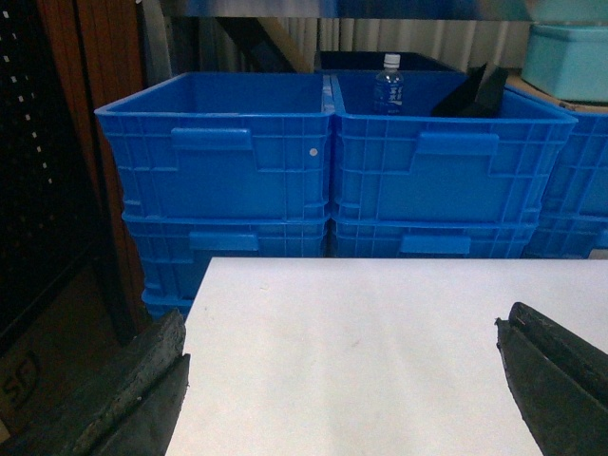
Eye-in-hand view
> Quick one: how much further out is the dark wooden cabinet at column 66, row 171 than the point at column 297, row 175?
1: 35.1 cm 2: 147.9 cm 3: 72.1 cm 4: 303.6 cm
1
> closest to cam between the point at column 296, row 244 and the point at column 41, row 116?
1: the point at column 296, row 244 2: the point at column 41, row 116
1
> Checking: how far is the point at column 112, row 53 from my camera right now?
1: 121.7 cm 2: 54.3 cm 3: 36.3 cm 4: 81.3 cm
4
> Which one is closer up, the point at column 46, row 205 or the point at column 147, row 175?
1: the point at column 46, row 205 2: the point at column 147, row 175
2
